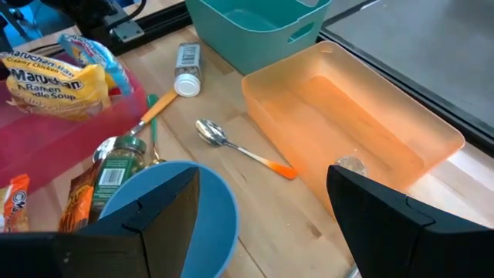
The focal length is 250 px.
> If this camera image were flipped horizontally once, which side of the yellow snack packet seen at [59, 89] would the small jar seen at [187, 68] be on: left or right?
left
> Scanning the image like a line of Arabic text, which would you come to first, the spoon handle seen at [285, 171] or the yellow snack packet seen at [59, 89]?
the spoon handle
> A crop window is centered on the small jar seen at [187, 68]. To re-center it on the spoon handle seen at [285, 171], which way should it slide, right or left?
right
